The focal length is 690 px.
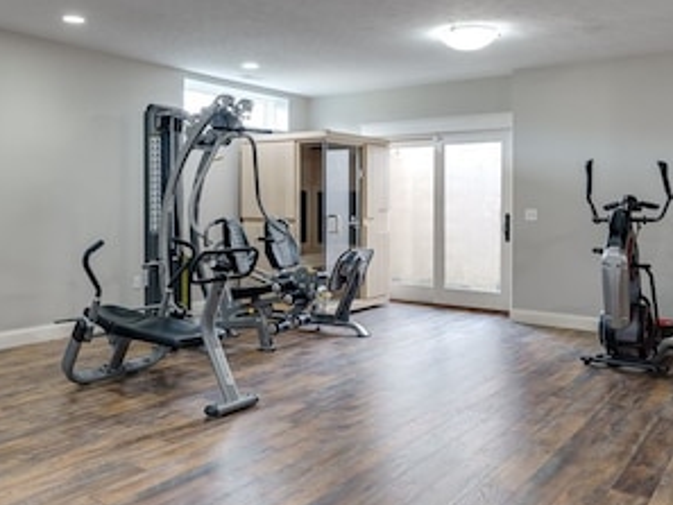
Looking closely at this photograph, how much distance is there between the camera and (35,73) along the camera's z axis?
228 inches

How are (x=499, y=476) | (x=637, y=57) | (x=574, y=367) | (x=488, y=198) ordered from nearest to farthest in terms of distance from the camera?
(x=499, y=476)
(x=574, y=367)
(x=637, y=57)
(x=488, y=198)

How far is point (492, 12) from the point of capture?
494 centimetres

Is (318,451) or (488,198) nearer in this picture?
(318,451)

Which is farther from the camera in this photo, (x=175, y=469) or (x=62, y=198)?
(x=62, y=198)

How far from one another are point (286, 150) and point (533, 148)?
268 cm

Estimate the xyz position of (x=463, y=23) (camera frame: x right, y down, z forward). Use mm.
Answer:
(978, -1780, 5228)

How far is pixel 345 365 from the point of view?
5322 mm

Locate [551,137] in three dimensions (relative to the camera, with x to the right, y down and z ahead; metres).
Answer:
(2.17, -1.18, 6.92)

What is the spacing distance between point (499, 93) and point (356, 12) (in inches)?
121

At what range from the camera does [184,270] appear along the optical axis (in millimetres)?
4931

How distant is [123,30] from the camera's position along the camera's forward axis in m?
5.47

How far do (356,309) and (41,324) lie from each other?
135 inches

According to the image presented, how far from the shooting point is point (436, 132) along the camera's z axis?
8085 millimetres

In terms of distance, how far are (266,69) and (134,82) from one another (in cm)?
135

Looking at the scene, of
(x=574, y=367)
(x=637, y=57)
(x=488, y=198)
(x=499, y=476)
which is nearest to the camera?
(x=499, y=476)

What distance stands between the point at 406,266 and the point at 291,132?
2.20 metres

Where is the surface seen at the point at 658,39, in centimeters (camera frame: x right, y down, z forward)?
(272, -181, 577)

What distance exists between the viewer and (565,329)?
22.4ft

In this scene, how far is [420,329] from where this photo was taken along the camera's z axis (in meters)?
6.81

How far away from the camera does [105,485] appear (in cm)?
305

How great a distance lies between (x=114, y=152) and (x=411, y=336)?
10.9ft

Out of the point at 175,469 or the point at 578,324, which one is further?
the point at 578,324
